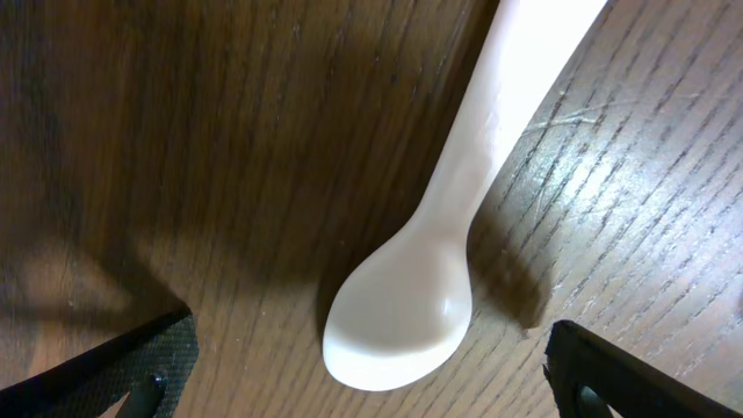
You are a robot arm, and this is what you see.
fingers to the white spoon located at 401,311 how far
approximately 0.6 inches
